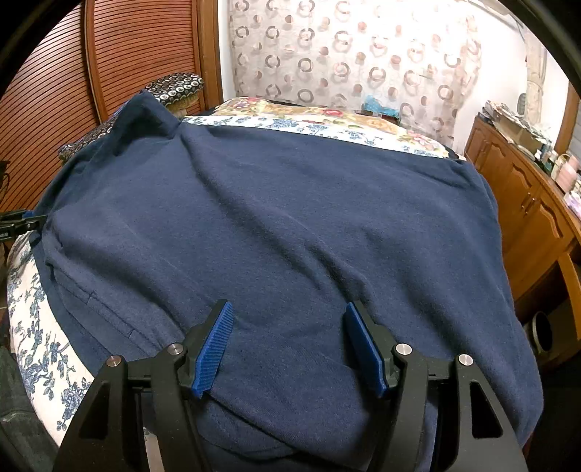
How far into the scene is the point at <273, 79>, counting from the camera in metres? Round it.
1.8 m.
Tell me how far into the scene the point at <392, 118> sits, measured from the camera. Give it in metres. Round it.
1.5 m.
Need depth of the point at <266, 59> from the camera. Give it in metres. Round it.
1.7 m.
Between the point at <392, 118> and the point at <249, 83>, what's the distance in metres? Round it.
1.4 m.
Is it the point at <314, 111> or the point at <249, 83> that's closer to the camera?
The point at <314, 111>.
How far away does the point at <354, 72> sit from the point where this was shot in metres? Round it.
1.6 m.
